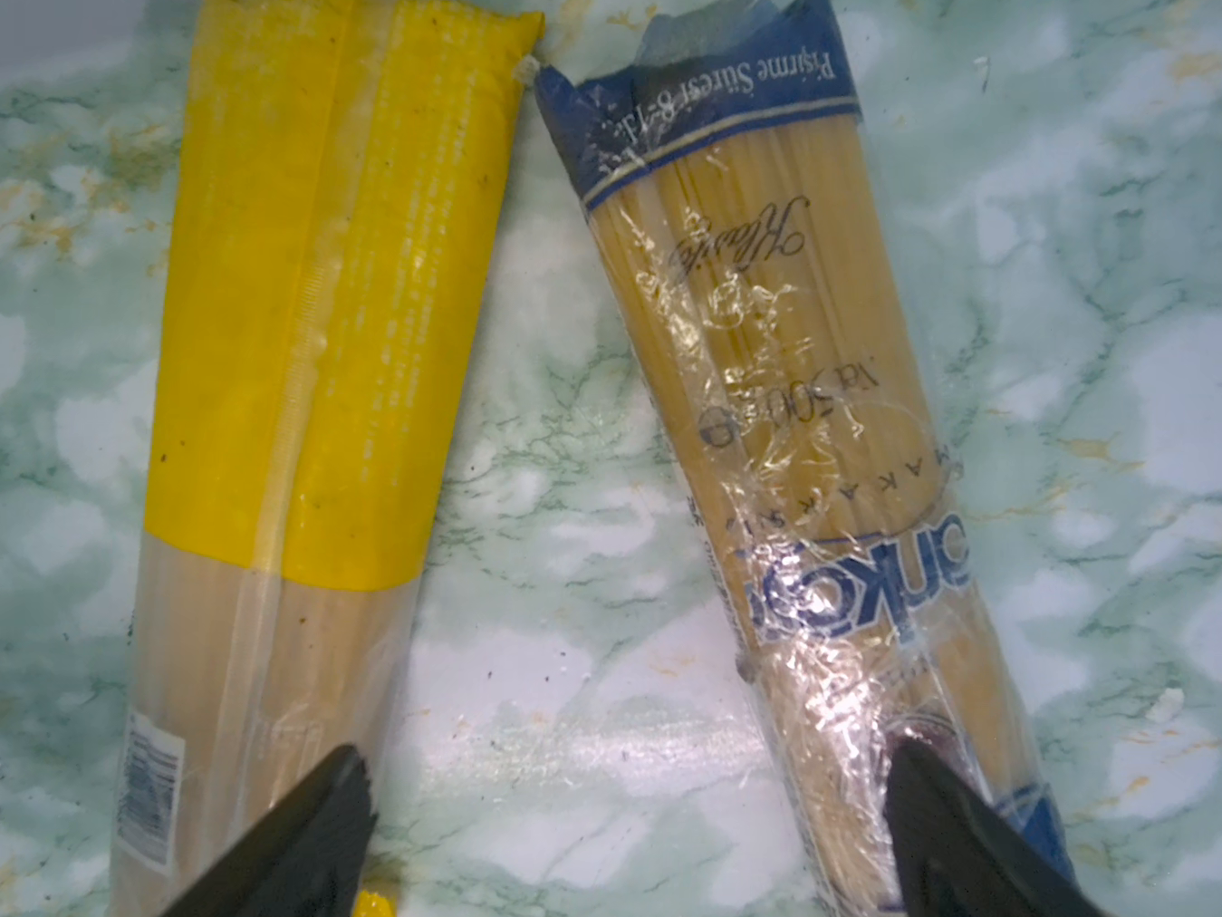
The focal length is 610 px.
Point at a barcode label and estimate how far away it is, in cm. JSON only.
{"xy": [149, 745], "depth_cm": 16.3}
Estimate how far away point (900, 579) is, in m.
0.142
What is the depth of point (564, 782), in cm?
18.6
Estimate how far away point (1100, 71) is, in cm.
15.8
